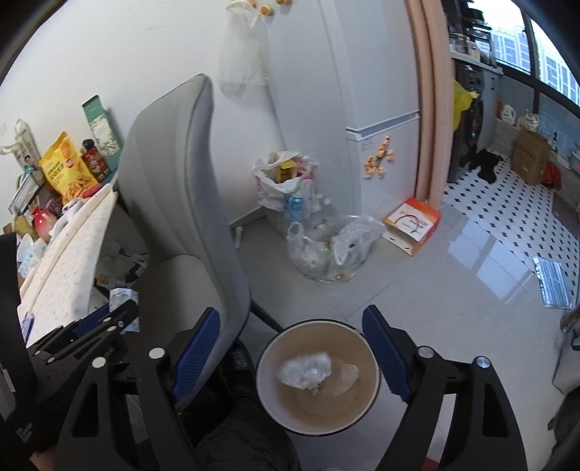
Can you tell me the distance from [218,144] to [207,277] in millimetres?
714

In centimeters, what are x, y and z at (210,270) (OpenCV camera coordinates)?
(-14.8, 4.1, 39.5)

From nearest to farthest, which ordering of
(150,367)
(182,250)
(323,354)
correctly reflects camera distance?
1. (150,367)
2. (323,354)
3. (182,250)

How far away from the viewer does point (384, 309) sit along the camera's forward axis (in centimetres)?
82.0

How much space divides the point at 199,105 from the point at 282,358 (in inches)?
21.09

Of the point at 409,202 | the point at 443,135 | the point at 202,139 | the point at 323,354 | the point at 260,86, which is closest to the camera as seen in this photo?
the point at 202,139

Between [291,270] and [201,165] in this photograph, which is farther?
[291,270]

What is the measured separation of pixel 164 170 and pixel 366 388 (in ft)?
2.327

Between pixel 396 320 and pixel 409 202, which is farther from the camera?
pixel 409 202

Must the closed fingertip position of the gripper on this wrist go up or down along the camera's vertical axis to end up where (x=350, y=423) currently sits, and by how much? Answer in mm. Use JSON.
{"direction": "down", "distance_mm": 269}

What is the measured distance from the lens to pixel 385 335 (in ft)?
0.276

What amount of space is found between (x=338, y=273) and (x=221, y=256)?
0.648m

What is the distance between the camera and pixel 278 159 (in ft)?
3.383

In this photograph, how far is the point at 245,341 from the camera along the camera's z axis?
0.858 m

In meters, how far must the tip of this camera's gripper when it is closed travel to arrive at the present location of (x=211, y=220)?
0.254

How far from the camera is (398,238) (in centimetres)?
97.9

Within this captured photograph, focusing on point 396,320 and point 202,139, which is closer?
point 202,139

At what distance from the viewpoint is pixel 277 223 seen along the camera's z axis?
1163 millimetres

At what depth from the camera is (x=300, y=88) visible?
0.701m

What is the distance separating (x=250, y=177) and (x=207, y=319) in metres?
1.154

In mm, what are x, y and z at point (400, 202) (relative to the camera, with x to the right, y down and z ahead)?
(565, -234, 1022)

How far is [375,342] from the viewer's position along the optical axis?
9.1cm

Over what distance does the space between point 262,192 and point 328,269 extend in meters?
0.467

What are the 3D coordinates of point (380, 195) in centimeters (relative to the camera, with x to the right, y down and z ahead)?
(39.2, -22.9, 88.8)

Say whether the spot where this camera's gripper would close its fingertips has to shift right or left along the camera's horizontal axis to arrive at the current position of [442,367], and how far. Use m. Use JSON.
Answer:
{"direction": "right", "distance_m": 0.055}

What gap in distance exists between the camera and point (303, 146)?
3.171 ft

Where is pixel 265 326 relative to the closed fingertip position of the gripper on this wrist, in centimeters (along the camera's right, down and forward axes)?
(-10.1, 28.8, 76.0)
